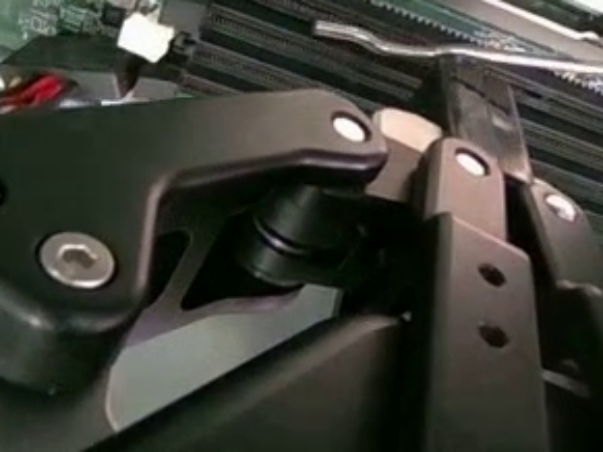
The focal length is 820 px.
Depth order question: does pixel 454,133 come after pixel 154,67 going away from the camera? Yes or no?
no
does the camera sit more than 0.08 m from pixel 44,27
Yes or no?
yes
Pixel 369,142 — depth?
Estimated at 0.112 m.
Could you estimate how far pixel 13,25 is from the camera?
The camera is 0.173 m from pixel 13,25.
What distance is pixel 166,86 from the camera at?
It's roughly 0.157 m from the lens.
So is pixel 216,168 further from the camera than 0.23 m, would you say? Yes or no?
no
